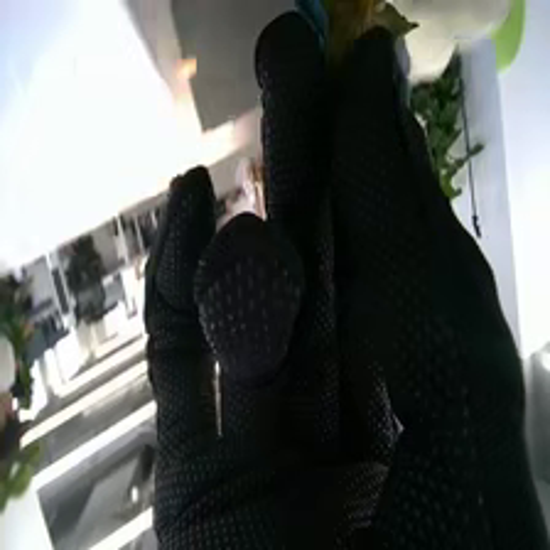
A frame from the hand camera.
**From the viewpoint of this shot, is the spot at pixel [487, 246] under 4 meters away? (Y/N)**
Y

